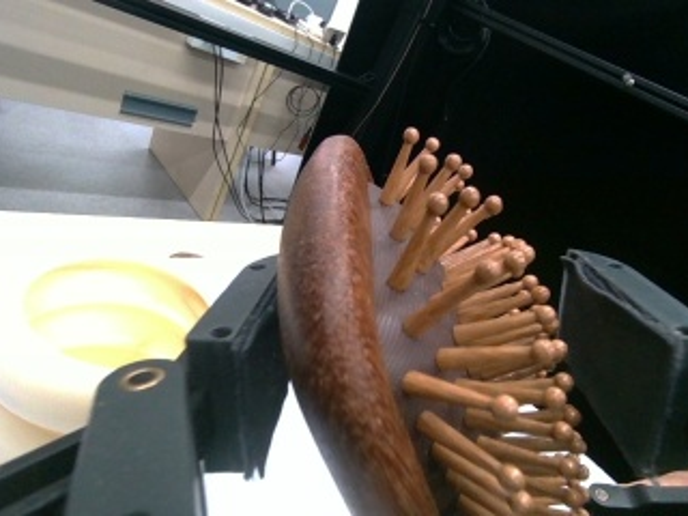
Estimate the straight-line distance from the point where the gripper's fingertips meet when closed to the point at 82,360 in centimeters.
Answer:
14.7

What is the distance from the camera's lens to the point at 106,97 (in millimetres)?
1333

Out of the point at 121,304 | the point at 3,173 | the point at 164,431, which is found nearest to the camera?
the point at 164,431

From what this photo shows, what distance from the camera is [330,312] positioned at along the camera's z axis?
6.8cm

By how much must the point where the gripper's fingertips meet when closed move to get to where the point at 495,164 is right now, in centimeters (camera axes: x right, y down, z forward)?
(42.6, -28.1, 122.2)

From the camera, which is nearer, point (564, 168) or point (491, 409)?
point (491, 409)

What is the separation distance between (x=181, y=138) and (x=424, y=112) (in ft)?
2.996

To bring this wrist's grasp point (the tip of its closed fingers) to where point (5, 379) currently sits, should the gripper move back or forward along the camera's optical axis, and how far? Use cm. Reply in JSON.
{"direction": "forward", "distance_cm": 7.3}

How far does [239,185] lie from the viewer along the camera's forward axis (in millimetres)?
1749

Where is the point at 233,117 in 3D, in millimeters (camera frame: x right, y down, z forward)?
(-354, -456, 1546)

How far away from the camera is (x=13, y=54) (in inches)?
46.02

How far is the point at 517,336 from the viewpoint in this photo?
3.51 inches

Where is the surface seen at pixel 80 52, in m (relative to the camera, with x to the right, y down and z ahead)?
(-0.660, -0.518, 1.229)

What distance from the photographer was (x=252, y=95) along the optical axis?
1.533 meters

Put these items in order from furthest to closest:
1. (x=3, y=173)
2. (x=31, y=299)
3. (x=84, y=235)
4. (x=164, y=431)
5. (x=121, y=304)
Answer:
(x=3, y=173), (x=84, y=235), (x=121, y=304), (x=31, y=299), (x=164, y=431)

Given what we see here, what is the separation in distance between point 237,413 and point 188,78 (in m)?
1.497

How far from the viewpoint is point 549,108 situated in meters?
1.193

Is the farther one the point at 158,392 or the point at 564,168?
the point at 564,168

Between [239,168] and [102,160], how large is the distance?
534mm

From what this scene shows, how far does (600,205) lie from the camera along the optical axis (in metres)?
1.102

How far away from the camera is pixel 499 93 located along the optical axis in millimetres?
1310

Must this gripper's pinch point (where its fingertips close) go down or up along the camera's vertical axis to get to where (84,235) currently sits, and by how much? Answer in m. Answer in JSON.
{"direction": "up", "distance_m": 0.028}

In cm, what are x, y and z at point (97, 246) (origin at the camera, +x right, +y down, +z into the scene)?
(-21.3, -1.0, 42.4)

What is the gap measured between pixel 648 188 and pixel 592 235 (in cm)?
16.9

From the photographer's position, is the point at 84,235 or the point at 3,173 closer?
the point at 84,235

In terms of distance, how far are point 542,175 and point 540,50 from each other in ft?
1.032
